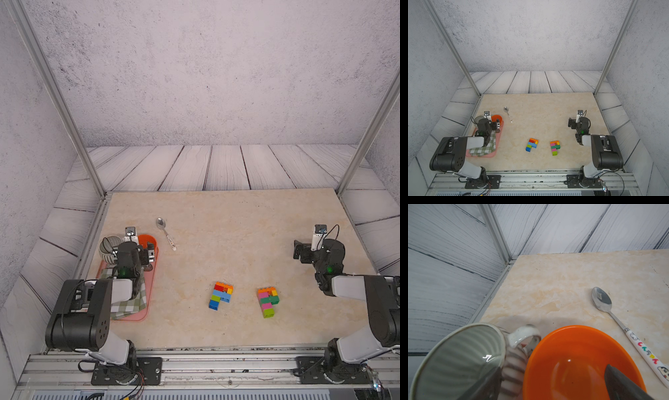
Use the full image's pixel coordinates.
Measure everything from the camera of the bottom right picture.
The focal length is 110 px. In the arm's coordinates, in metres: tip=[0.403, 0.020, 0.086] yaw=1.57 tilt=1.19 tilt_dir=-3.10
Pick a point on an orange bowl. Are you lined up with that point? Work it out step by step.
Orange bowl: at (568, 357)
Going straight down, the gripper lands at: (555, 382)
Offset right in the picture ~ 0.020 m
Offset up in the picture ~ 0.028 m
Picture right, in the arm's axes = (cos(yaw), sin(yaw)) = (cos(1.57), sin(1.57)) = (0.001, 1.000)
Picture up, in the arm's axes = (-sin(yaw), cos(yaw)) = (-1.000, 0.001)
Move = offset right * picture right + offset up * picture up = 0.020 * (0.001, 1.000) + 0.028 * (-1.000, 0.001) = (-0.028, 0.020) m
Target = tip + move = (0.403, 0.020) + (-0.028, 0.020) = (0.375, 0.040) m
Length of the move = sqrt((-0.028)**2 + 0.020**2) = 0.034 m
Lined up (within 0.02 m)? 0.034 >= 0.02, so no
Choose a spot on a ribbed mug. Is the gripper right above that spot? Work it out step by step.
Ribbed mug: at (461, 357)
Going straight down, the gripper lands at: (555, 382)
Offset right in the picture ~ -0.105 m
Offset up in the picture ~ 0.018 m
Picture right, in the arm's axes = (cos(yaw), sin(yaw)) = (cos(1.57), sin(1.57)) = (0.001, 1.000)
Picture up, in the arm's axes = (-sin(yaw), cos(yaw)) = (-1.000, 0.001)
Move = offset right * picture right + offset up * picture up = -0.105 * (0.001, 1.000) + 0.018 * (-1.000, 0.001) = (-0.018, -0.105) m
Target = tip + move = (0.403, 0.020) + (-0.018, -0.105) = (0.385, -0.085) m
Length of the move = sqrt((-0.018)**2 + (-0.105)**2) = 0.107 m
Lined up (within 0.02 m)? 0.107 >= 0.02, so no
